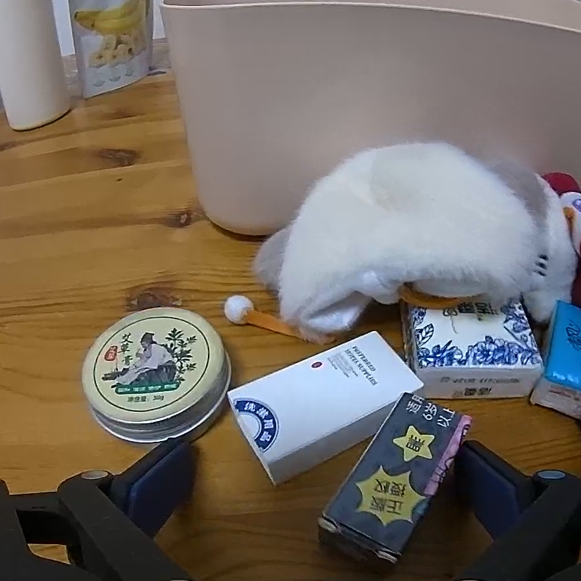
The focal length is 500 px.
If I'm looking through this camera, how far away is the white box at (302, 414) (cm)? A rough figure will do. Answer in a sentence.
Seen from the camera, the white box at (302, 414) lies at a depth of 16 cm.
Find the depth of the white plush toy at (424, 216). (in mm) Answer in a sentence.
The z-distance from the camera to the white plush toy at (424, 216) is 155 mm.
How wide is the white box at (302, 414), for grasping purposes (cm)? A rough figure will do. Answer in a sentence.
The white box at (302, 414) is roughly 3 cm across.
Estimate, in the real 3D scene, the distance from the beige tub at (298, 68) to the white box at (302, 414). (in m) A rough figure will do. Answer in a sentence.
The distance of the beige tub at (298, 68) from the white box at (302, 414) is about 0.13 m.
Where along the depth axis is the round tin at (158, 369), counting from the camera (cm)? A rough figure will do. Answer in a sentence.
Looking through the camera, the round tin at (158, 369) is about 16 cm away.
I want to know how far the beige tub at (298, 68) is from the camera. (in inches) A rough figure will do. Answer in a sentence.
The estimated depth of the beige tub at (298, 68) from the camera is 7 in.
